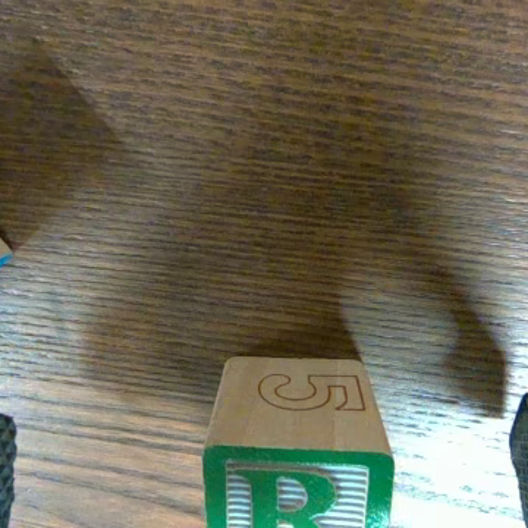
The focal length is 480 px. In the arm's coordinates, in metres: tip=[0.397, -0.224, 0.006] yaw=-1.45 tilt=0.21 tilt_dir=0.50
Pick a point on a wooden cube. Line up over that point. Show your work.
Wooden cube: pixel (298, 462)
Spot straight below the gripper: (243, 432)
Gap right in the picture ≈ 0.010 m
Gap up in the picture ≈ 0.008 m, after correcting for the viewing angle (in raw pixels, the point is below the landing spot)
Picture right, in the arm's axes = (cos(yaw), sin(yaw)) = (cos(-1.45), sin(-1.45)) = (0.121, -0.993)
Picture up, in the arm's axes = (-sin(yaw), cos(yaw)) = (0.993, 0.121)
Move = gap right × picture right + gap up × picture up = 0.010 × (0.121, -0.993) + 0.008 × (0.993, 0.121) = (0.009, -0.009) m
Goal = tip + move = (0.397, -0.224) + (0.009, -0.009) = (0.406, -0.233) m
Distance to move = √(0.009² + (-0.009)²) = 0.013 m
Lined up before moving (within 0.02 m)? 0.013 < 0.02, so yes
